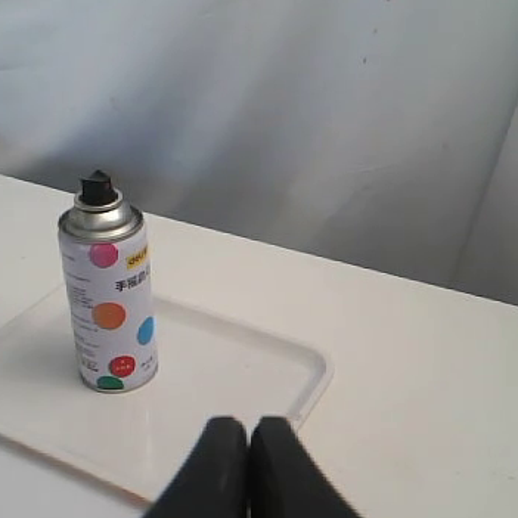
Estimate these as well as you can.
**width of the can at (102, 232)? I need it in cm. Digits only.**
5.5

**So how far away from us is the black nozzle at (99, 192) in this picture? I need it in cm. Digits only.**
46.5

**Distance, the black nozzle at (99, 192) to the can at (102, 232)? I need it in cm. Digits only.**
2.6

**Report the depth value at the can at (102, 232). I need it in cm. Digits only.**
46.0

